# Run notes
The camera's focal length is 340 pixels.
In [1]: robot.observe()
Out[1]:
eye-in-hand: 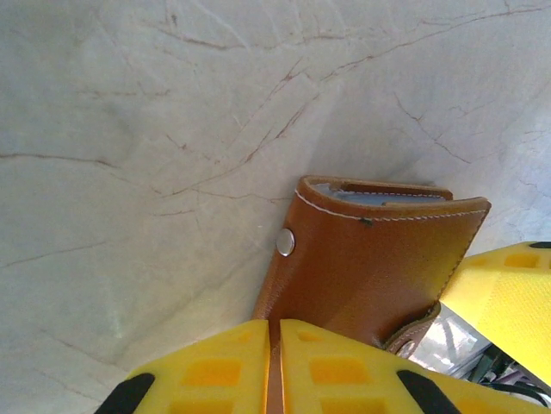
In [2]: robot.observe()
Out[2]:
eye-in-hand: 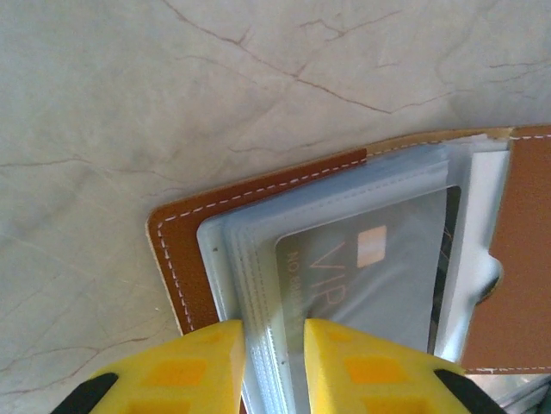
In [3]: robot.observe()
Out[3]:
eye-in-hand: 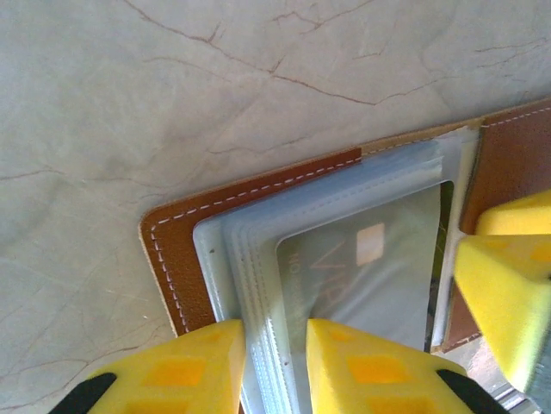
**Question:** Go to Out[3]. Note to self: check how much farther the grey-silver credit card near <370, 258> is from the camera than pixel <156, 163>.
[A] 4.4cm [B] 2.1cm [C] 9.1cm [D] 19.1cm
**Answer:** [B]

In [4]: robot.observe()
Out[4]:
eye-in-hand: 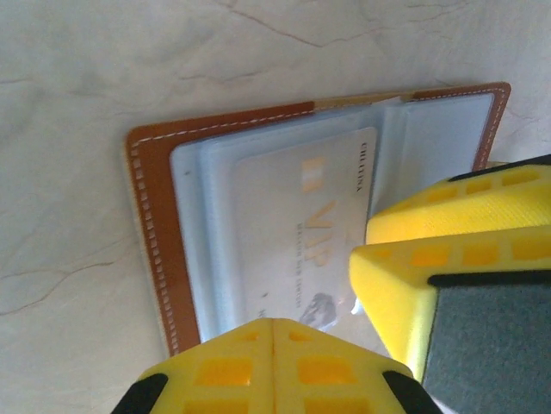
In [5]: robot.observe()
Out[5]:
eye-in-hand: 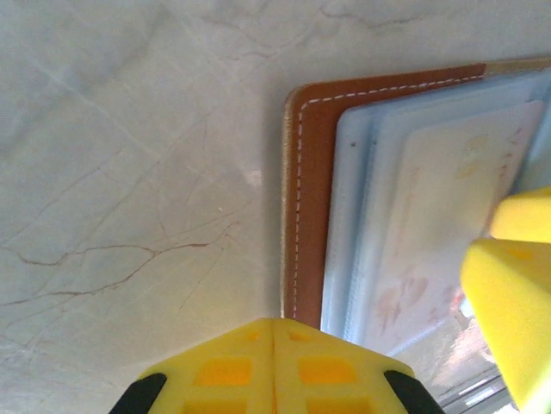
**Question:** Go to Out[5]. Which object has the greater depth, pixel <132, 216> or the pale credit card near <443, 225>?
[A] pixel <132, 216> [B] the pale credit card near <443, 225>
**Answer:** [B]

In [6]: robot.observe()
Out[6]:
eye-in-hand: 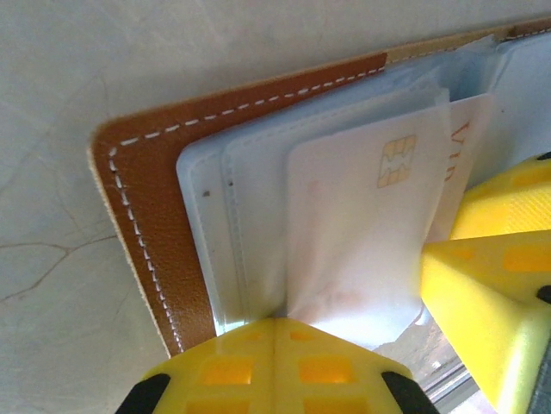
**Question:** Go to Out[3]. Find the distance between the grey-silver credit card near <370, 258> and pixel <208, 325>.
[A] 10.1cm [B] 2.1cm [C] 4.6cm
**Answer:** [C]

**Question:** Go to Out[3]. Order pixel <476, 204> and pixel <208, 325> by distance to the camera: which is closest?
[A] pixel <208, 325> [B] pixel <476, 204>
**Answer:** [A]

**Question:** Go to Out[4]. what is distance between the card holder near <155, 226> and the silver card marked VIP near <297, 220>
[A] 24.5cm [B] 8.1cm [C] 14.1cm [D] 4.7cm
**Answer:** [D]

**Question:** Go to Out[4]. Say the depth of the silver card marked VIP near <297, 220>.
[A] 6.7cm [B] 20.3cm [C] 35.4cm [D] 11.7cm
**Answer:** [D]

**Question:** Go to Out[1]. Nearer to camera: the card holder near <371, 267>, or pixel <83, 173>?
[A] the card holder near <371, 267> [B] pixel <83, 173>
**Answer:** [B]

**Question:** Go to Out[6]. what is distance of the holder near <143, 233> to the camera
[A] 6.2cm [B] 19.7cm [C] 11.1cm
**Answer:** [A]

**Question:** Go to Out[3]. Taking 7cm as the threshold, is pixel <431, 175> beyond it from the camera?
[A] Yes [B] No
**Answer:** [A]

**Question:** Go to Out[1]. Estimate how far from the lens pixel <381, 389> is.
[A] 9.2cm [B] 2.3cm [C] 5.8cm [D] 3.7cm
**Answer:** [C]

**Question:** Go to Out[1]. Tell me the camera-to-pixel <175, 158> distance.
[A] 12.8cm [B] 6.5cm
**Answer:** [B]

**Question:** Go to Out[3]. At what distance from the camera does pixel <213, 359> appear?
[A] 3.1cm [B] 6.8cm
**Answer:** [B]

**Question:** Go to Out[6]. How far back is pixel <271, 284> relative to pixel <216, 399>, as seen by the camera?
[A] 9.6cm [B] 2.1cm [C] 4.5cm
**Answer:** [B]

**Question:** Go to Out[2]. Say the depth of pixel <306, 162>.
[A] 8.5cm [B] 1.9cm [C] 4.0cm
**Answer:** [A]

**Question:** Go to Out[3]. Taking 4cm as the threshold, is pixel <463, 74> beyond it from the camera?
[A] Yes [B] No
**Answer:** [A]

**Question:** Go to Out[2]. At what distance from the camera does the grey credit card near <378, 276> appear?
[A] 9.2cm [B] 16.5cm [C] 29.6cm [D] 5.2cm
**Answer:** [A]

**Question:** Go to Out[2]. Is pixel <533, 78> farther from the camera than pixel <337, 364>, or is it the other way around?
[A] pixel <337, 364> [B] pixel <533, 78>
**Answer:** [B]

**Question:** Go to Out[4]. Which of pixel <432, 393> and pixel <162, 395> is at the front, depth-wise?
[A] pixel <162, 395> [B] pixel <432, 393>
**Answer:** [A]

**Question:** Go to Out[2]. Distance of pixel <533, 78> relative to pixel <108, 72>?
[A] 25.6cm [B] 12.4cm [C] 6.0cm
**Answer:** [B]

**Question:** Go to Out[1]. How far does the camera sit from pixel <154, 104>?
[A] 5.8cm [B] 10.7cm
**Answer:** [A]

